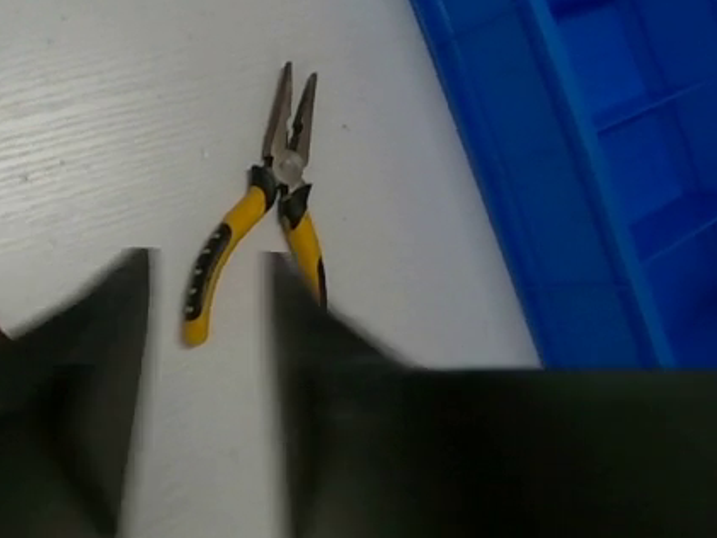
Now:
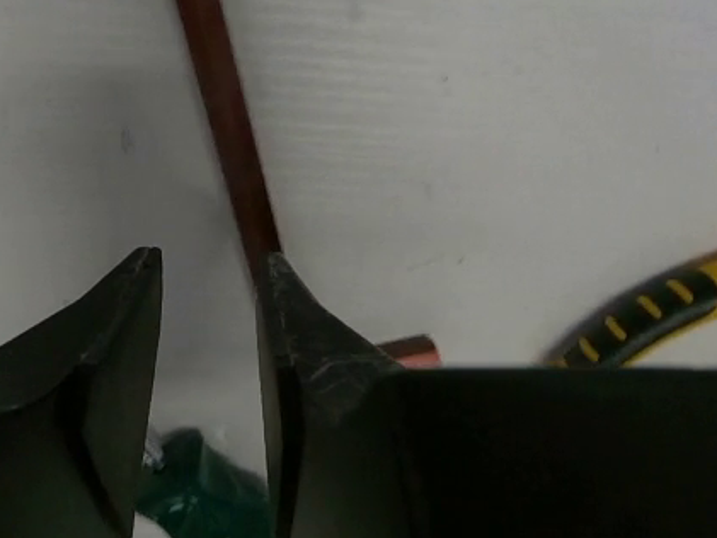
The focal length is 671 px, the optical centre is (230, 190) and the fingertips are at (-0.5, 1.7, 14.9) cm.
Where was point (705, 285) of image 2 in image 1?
[225, 228]
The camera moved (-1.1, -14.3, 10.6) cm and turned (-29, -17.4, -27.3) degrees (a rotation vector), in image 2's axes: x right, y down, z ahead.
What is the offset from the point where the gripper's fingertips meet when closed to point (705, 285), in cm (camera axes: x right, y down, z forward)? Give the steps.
Match in image 1: (225, 228)
Lens distortion: small
With the camera's turn undone = (225, 228) rotated by (29, 17.4, 27.3) degrees = (512, -82)
Parallax in y = -82 − 285 = -367 px
Pixels from centre = -82 − 190 = -272 px
Depth = (focal length × move down − pixels from centre × move ahead) ÷ parallax = (671 × (-14.3) − (-272) × 10.6) ÷ (-367) = (-9595.3 − (-2883.2)) ÷ (-367) = -6712.1 ÷ (-367) = 18.3 cm
Right of the camera ≈ 13.2 cm
Down from the camera ≈ 2.6 cm
From the fingertips = (right, down, depth) − fingertips = (13.2, 2.6, 18.3) − (-0.5, 1.7, 14.9) = (13.7, 0.9, 3.4) cm
Between the fingers? no
